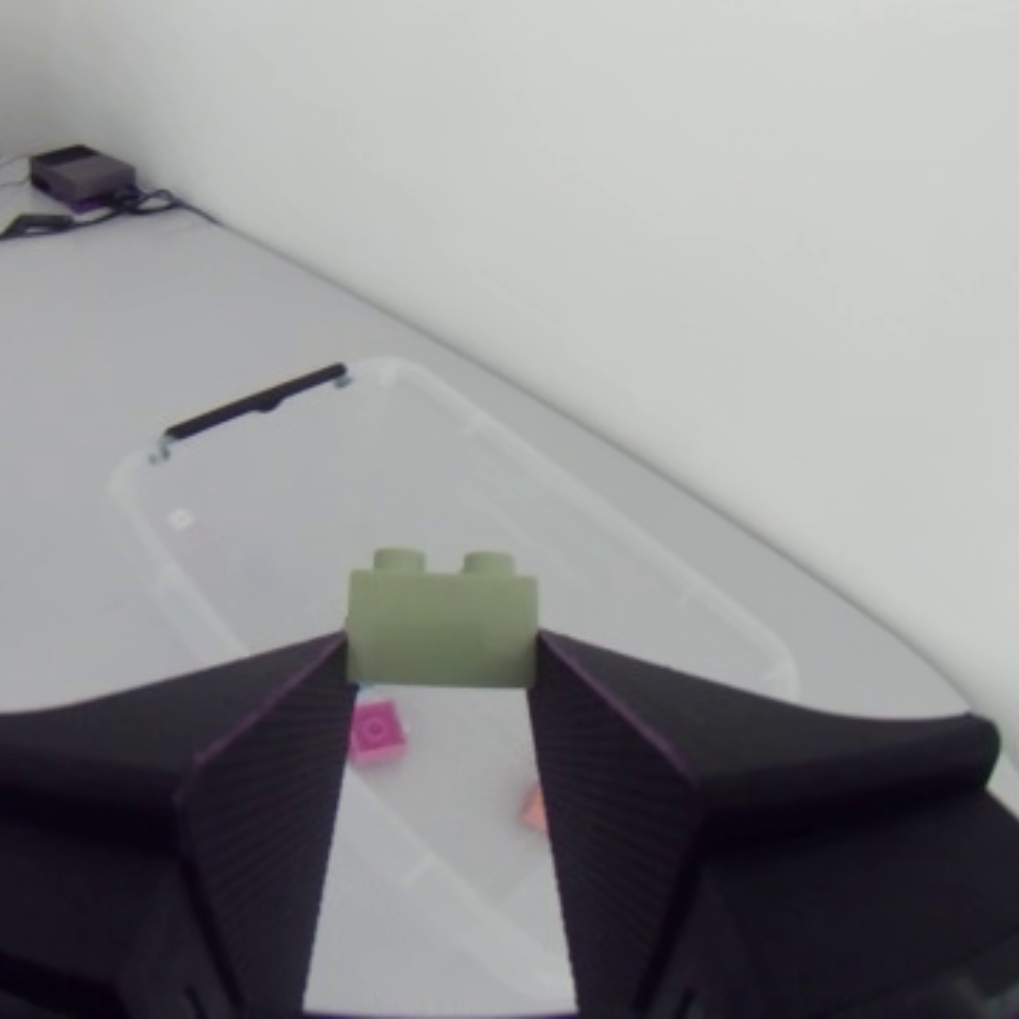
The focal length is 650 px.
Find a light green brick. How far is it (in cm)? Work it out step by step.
Pixel: (440, 615)
Endpoints: (345, 614), (538, 623)
Size in pixels = sqrt((538 - 345)**2 + (623 - 614)**2) = 193 px
Actual size ~ 3.1 cm
Distance from the camera = focal length * actual size / size in pixels = 650 * 3.1 / 193 = 10.4 cm
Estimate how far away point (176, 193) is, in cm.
92.2
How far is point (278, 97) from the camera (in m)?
0.706
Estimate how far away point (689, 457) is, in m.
0.620
